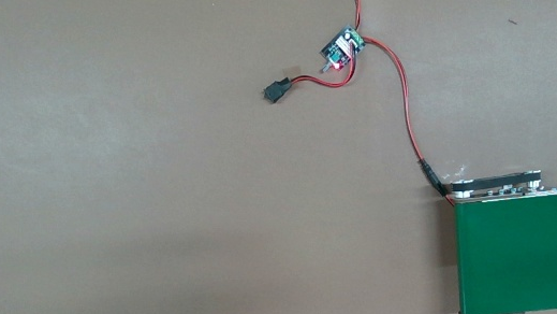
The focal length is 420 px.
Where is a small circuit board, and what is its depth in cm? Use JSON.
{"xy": [338, 51], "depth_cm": 54.0}
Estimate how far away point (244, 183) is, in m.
0.582
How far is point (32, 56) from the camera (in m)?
0.558
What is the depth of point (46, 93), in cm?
56.6
